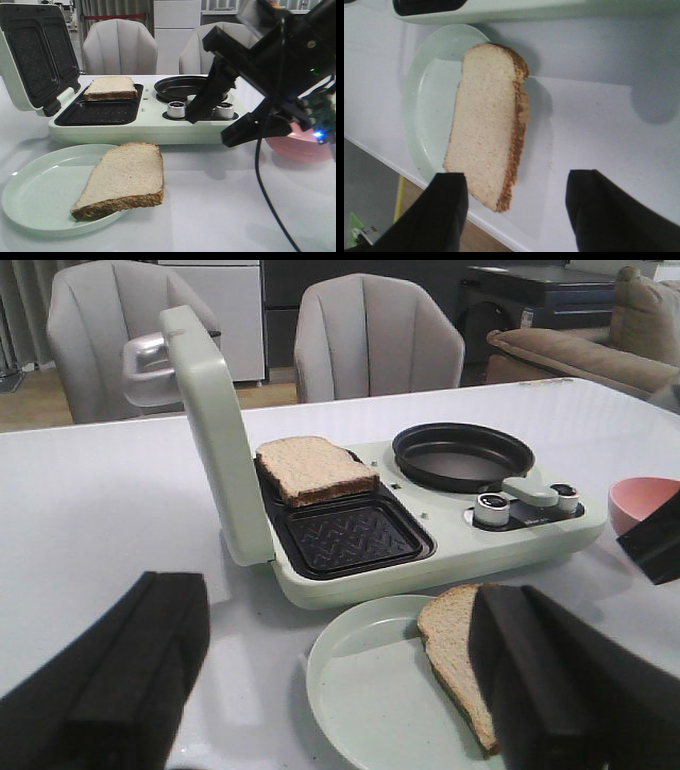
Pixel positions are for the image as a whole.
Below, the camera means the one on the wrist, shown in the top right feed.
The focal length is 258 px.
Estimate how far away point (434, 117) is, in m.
0.331
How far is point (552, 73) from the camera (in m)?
0.232
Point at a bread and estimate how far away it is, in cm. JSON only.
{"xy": [488, 126], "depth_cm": 23.1}
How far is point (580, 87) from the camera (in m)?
0.216
